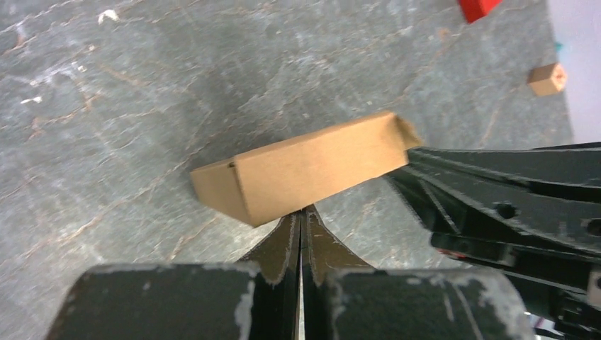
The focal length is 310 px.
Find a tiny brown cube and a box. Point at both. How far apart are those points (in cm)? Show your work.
Tiny brown cube: pixel (547, 78), depth ~ 41.8 cm
Box: pixel (261, 184), depth ~ 11.6 cm
Difference in the image plane ~ 37.5 cm
Depth difference = 41.8 - 11.6 = 30.2 cm
Distance = sqrt(difference in the image plane**2 + depth difference**2) = sqrt(37.5**2 + 30.2**2) = 48.1 cm
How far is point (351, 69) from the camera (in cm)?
29.5
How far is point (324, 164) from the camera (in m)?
0.129
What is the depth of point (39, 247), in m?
0.186
